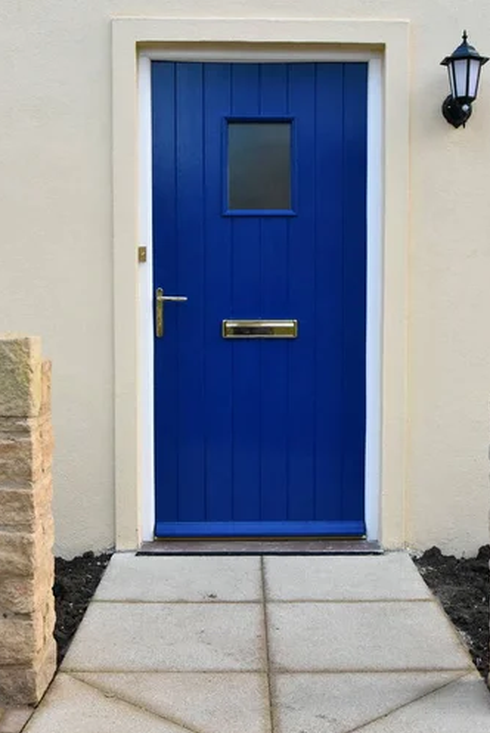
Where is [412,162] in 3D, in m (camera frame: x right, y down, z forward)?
(0.84, -1.02, 4.20)

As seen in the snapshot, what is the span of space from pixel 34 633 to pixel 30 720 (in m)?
0.27

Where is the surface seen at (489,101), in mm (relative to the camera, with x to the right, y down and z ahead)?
(1225, -1332, 4193)

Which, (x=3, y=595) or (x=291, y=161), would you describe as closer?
(x=3, y=595)

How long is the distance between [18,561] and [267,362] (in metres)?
1.94

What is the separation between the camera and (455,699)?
112 inches

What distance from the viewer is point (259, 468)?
4.41 metres

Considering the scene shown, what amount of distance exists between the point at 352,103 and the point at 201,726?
303 cm

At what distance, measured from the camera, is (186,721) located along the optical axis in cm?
272

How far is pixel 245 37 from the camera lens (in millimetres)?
4148

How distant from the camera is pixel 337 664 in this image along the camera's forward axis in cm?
312

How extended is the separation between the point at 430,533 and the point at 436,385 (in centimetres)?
76

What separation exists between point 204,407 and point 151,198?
3.64 feet

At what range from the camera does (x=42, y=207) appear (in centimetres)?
423

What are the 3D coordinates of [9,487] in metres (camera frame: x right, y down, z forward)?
(-0.77, 0.39, 2.77)

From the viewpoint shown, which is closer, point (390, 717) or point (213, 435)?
point (390, 717)

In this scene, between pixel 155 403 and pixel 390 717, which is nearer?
pixel 390 717

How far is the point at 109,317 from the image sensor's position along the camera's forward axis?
425 centimetres

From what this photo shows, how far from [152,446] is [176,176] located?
140cm

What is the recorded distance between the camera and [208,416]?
4398mm

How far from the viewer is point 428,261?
4.25 metres
